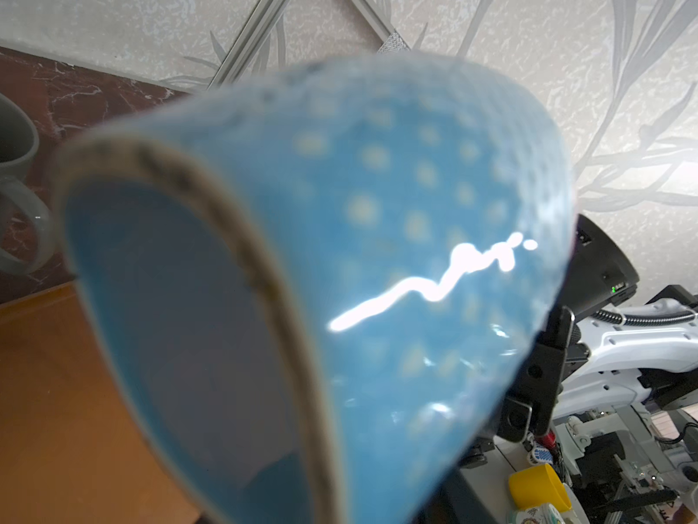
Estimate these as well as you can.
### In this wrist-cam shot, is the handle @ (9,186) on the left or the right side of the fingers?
left

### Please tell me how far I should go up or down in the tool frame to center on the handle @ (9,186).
1.7 inches up

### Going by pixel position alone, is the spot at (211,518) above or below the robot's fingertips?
below

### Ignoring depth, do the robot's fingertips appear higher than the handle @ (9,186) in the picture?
no

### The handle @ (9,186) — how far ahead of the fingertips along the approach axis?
5.0 inches

